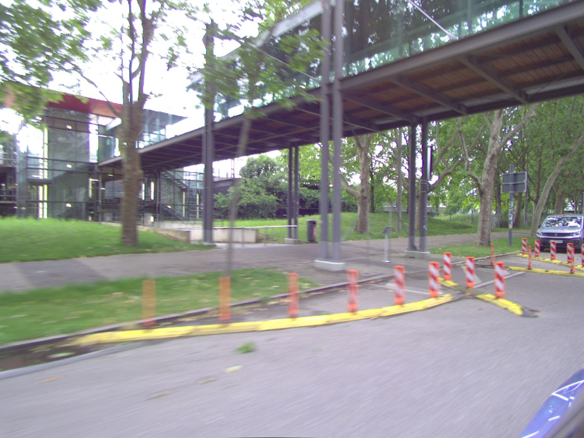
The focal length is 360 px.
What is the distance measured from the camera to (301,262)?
11508 mm

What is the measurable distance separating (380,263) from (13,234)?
1338 centimetres

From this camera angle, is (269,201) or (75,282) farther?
(269,201)

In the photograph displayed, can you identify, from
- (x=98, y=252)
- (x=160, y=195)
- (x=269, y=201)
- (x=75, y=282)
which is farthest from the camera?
(x=269, y=201)

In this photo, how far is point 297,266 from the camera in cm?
1071

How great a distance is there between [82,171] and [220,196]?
45.8ft

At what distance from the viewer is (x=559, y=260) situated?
1331 cm

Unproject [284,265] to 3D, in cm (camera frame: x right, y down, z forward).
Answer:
(-23, 134, 1090)

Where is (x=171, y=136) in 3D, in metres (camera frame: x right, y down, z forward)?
(-6.06, -3.95, 17.76)

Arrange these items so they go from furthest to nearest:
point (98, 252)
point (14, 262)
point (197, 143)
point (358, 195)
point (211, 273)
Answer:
1. point (358, 195)
2. point (197, 143)
3. point (98, 252)
4. point (14, 262)
5. point (211, 273)

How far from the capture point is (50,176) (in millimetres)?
27055

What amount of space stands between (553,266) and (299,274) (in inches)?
329

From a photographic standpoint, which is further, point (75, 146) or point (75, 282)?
point (75, 146)

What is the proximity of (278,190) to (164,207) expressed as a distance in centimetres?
1220

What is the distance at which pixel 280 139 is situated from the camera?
1792 centimetres

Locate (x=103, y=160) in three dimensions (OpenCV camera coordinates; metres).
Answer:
(-14.20, -4.24, 26.50)

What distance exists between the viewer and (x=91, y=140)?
95.6 ft

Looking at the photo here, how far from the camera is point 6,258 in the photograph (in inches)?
381

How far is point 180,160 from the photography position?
82.5 feet

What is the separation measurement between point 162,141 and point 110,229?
5.24 m

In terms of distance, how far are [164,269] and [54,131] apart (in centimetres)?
2473

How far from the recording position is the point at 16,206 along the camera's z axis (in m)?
28.7

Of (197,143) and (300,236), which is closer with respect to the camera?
(197,143)
